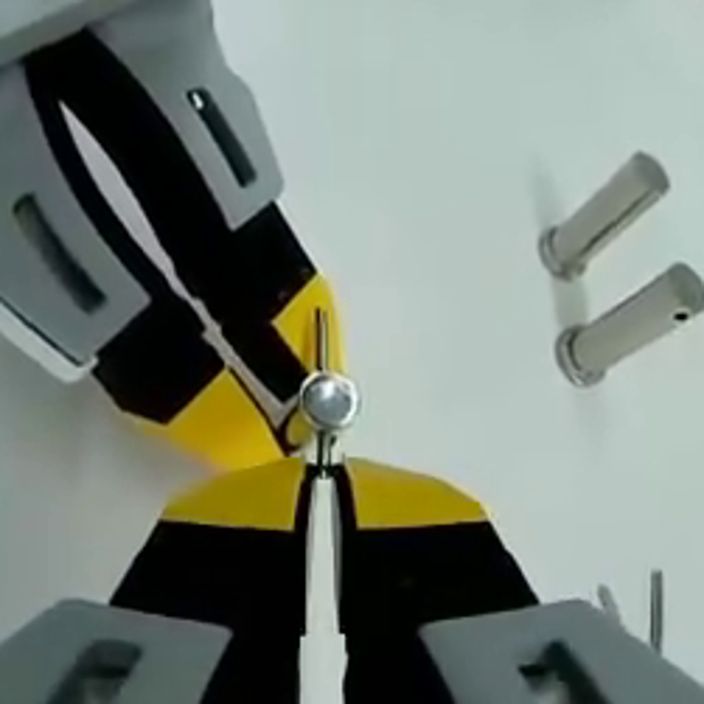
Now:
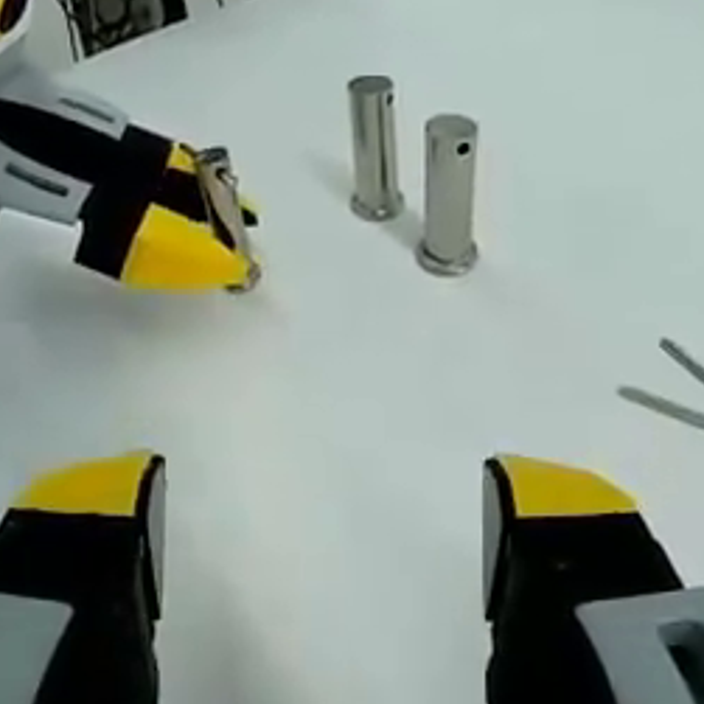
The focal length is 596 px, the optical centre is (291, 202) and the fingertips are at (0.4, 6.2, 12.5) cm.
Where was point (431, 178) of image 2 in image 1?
[633, 302]
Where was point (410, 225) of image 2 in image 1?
[574, 305]
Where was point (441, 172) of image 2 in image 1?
[645, 309]
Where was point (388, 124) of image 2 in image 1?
[634, 215]
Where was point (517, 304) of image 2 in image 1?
[604, 450]
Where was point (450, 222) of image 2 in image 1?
[610, 344]
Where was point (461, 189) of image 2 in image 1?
[645, 334]
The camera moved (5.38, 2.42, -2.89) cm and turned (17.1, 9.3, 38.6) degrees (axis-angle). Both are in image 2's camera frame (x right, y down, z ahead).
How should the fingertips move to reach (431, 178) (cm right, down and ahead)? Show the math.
Same point in image 1: (633, 302)
Lens distortion: too large to triangulate
Depth by eye ≈ 22.4 cm
Right of the camera = (x - centre x) × depth / focal length = (431 - 291) × 22.4 / 596 = 5.3 cm
Down from the camera = (y - centre y) × depth / focal length = (178 - 202) × 22.4 / 596 = -0.9 cm
From the fingertips = (right, down, depth) - fingertips = (5.3, -0.9, 22.4) - (0.4, 6.2, 12.5) = (4.9, -7.1, 9.9) cm
Would the fingertips close on that exact spot? no
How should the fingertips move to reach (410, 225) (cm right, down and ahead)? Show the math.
Same point in image 1: (574, 305)
Lens distortion: too large to triangulate
Depth by eye ≈ 27.0 cm
Right of the camera = (x - centre x) × depth / focal length = (410 - 291) × 27.0 / 596 = 5.4 cm
Down from the camera = (y - centre y) × depth / focal length = (225 - 202) × 27.0 / 596 = 1.0 cm
From the fingertips = (right, down, depth) - fingertips = (5.4, 1.0, 27.0) - (0.4, 6.2, 12.5) = (5.0, -5.2, 14.5) cm
Would the fingertips close on that exact spot? no
